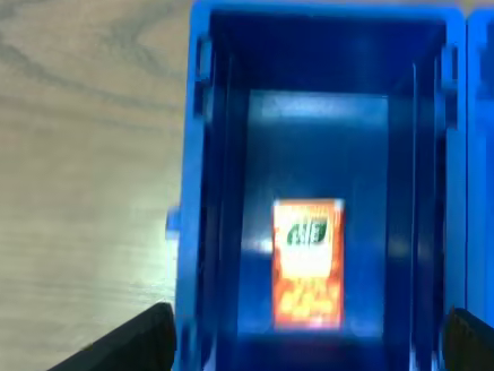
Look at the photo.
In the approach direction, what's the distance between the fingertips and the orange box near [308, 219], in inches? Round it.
3 in
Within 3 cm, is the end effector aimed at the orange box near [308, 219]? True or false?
true
